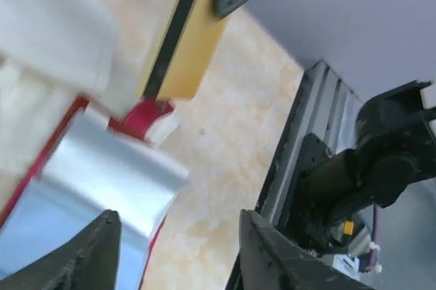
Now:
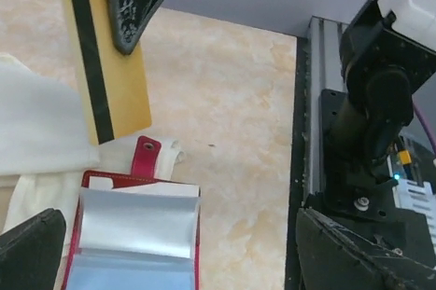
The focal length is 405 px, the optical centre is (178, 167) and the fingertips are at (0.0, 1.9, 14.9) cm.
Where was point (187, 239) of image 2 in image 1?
[155, 218]
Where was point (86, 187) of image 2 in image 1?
[81, 115]
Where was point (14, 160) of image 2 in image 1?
[8, 40]
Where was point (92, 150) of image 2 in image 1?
[102, 79]
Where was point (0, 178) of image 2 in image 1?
out of view
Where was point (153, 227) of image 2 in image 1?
[128, 190]
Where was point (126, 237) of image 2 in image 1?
[96, 187]
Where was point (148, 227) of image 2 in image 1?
[124, 187]
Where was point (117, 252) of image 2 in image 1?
[78, 198]
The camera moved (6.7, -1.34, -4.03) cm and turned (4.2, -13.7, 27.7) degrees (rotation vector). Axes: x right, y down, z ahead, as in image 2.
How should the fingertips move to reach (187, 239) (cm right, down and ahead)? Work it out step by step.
Match in image 1: (155, 218)
Lens distortion: small
Corrected for the turn = (155, 218) rotated by (-4.2, 13.7, -27.7) degrees = (284, 230)
Shift in x = 284 - 187 = 97 px
Pixels from centre = 284 - 178 = 106 px
Depth = (focal length * move right - pixels from centre * move ahead) / shift = (405 * 6.7 - 106 * (-4.03)) / 97 = (2713.5 - (-427.18)) / 97 = 3140.68 / 97 = 32.4 cm
Right of the camera = (x - centre x) * depth / focal length = (187 - 178) * 32.4 / 405 = 0.7 cm
Down from the camera = (y - centre y) * depth / focal length = (239 - 167) * 32.4 / 405 = 5.8 cm
From the fingertips = (right, down, depth) - fingertips = (0.7, 5.8, 32.4) - (0.0, 1.9, 14.9) = (0.7, 3.9, 17.5) cm
Between the fingers? no
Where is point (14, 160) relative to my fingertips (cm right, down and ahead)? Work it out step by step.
Match in image 1: (8, 40)
Lens distortion: small
Corrected for the turn = (8, 40) rotated by (-4.2, 13.7, -27.7) degrees = (83, 142)
Shift in x = 83 - 14 = 69 px
Pixels from centre = 83 - 178 = -95 px
Depth = (focal length * move right - pixels from centre * move ahead) / shift = (405 * 6.7 - (-95) * (-4.03)) / 69 = (2713.5 - 382.85) / 69 = 2330.65 / 69 = 33.8 cm
Right of the camera = (x - centre x) * depth / focal length = (14 - 178) * 33.8 / 405 = -13.7 cm
Down from the camera = (y - centre y) * depth / focal length = (160 - 167) * 33.8 / 405 = -0.6 cm
From the fingertips = (right, down, depth) - fingertips = (-13.7, -0.6, 33.8) - (0.0, 1.9, 14.9) = (-13.7, -2.5, 18.9) cm
Between the fingers? no
